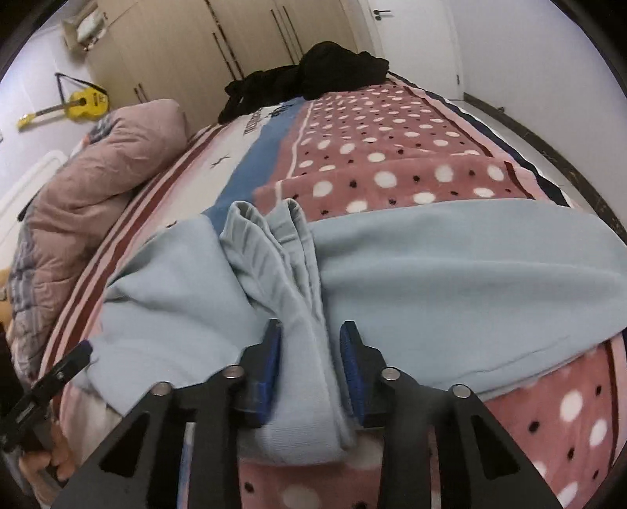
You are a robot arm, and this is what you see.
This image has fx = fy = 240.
Q: Find the distance between the point at x=407, y=182 and the camera. In cm, please.
A: 20.3 cm
Q: Depth of the point at x=316, y=316 from the viewer in cm?
A: 12.2 cm
Q: Of the two, the point at x=490, y=239 and the point at x=326, y=371, which is closest to the camera?
A: the point at x=326, y=371
Q: Under 10 cm from the camera, the point at x=336, y=449? Write 1 for yes and 0 for no.
A: 1
